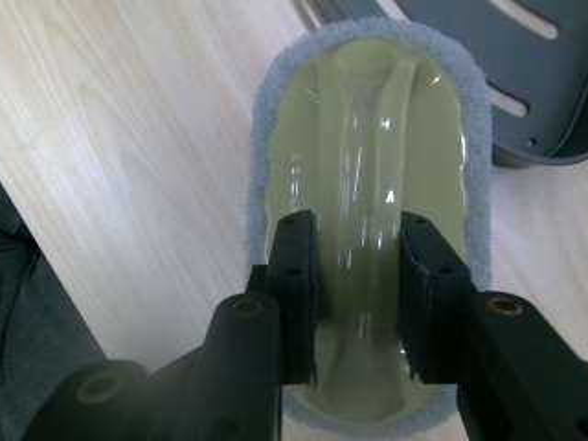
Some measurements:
distance the surface at 210,221 to the rack @ 561,83 (centimetres): 19.5
viewer distance to the rack @ 561,83 (centimetres): 19.2
the surface at 493,366 depth value (centimetres): 6.0
greater camera distance (the surface at 397,118, the surface at 210,221): surface at 210,221
farther target (the surface at 377,361, the surface at 520,142): surface at 520,142
the surface at 463,305 distance to camera (centimetres): 7.4
the surface at 517,76 depth from viewpoint (centimetres): 19.4
